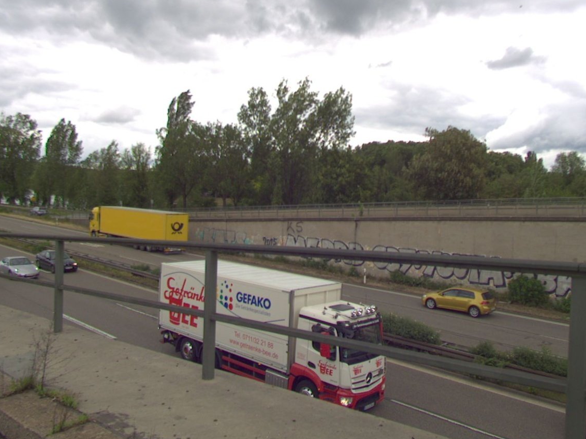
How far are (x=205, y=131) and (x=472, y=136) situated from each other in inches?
1313

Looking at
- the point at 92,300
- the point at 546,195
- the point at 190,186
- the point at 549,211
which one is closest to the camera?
the point at 92,300

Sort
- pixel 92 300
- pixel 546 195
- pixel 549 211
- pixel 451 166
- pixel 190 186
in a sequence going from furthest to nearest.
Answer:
1. pixel 190 186
2. pixel 451 166
3. pixel 546 195
4. pixel 549 211
5. pixel 92 300

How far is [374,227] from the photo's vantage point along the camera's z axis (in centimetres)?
3986

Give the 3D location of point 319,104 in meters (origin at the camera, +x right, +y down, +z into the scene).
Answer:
(3.36, -14.22, 64.84)

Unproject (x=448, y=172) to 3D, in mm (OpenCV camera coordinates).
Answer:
(13466, -3960, 44658)

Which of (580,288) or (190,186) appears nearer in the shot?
(580,288)

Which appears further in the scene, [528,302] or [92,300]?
[528,302]

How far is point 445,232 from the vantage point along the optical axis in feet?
118

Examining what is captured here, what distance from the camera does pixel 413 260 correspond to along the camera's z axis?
3761 centimetres

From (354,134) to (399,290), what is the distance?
37.5 metres

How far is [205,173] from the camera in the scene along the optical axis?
204 feet

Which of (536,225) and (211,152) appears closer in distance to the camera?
(536,225)

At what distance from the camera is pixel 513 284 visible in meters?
32.6

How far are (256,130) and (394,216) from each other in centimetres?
2616

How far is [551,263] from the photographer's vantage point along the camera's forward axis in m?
31.3

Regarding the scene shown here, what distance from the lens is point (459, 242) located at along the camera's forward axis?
35.2m

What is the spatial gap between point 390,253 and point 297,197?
97.3 feet

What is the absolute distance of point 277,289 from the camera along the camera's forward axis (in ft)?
57.3

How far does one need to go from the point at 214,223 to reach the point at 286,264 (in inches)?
444

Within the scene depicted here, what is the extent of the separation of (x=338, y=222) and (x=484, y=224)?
1189cm

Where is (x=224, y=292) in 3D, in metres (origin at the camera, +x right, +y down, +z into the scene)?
(-2.33, 2.40, 17.69)

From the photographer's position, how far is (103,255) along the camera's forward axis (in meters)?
49.2
